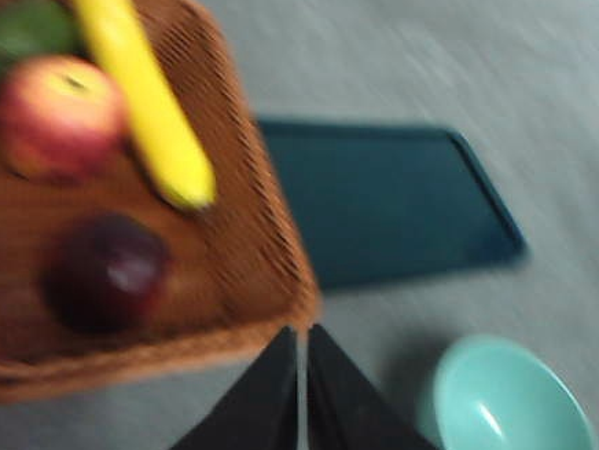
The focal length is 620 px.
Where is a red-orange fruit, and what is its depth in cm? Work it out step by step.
Location: (58, 116)
Edge pixels: (59, 57), (59, 176)
Span in pixels = 176 − 57 = 119 px
True span ≈ 6.9 cm
Distance = focal length × true span ÷ span in pixels = 620 × 6.9 ÷ 119 = 35.9 cm
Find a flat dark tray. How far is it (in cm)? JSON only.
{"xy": [381, 202], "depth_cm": 52.2}
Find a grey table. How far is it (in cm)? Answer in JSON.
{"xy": [432, 28], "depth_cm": 75.5}
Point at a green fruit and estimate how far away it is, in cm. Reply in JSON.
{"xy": [19, 30], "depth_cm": 37.9}
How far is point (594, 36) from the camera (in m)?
0.971
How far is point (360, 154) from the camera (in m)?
0.550
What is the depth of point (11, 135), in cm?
34.8
